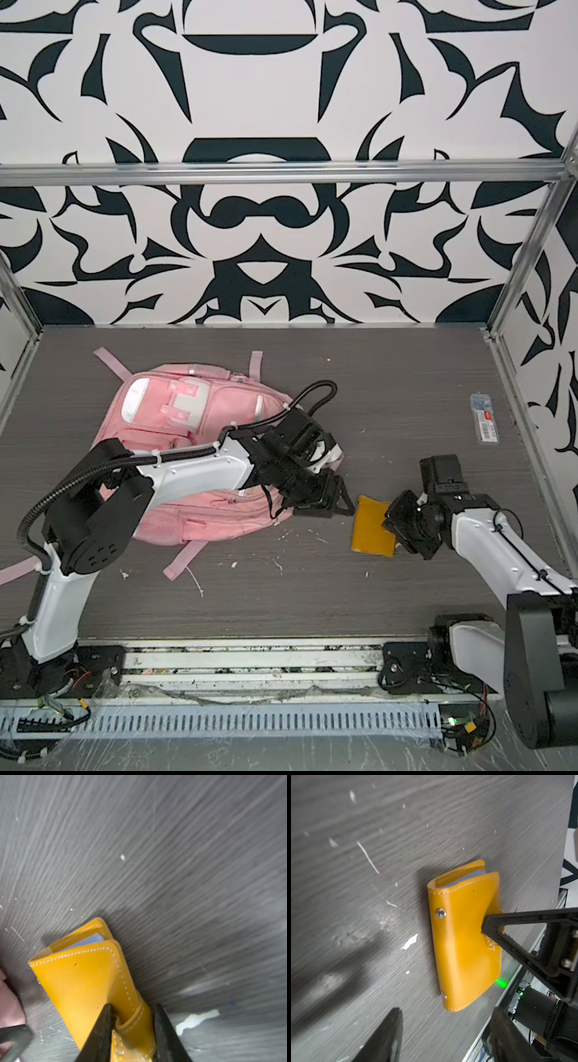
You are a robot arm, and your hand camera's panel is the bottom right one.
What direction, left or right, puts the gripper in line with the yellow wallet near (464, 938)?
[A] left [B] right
B
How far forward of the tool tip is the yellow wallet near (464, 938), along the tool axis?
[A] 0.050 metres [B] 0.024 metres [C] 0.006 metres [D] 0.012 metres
A
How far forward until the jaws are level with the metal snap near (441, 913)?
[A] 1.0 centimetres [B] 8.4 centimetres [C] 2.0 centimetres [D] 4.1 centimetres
D
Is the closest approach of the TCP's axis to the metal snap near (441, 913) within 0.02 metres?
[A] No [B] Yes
A
